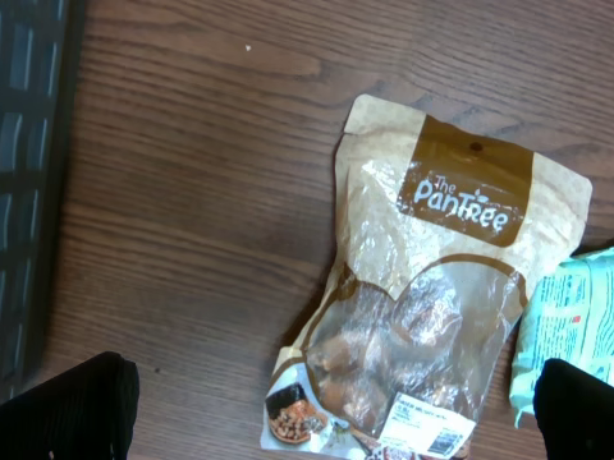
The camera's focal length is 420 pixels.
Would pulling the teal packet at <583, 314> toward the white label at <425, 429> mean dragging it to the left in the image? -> yes
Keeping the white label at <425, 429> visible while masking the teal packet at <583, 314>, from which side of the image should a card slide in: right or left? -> right
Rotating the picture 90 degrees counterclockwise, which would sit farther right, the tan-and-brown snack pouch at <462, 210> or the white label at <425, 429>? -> the white label
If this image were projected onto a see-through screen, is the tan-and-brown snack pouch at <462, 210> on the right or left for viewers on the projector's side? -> right
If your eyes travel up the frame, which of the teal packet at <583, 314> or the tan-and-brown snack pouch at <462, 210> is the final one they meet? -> the tan-and-brown snack pouch
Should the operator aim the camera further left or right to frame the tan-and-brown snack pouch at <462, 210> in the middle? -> right
